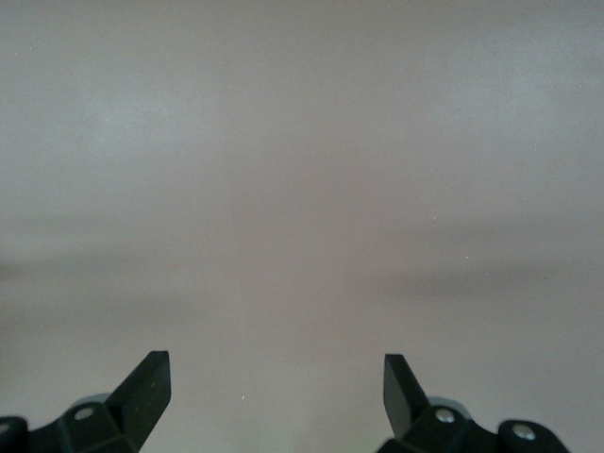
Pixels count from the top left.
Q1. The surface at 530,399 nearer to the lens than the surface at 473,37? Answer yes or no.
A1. no

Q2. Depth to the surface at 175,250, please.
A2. roughly 563 millimetres

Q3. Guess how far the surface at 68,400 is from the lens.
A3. roughly 616 millimetres

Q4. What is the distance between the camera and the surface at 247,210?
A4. roughly 549 millimetres

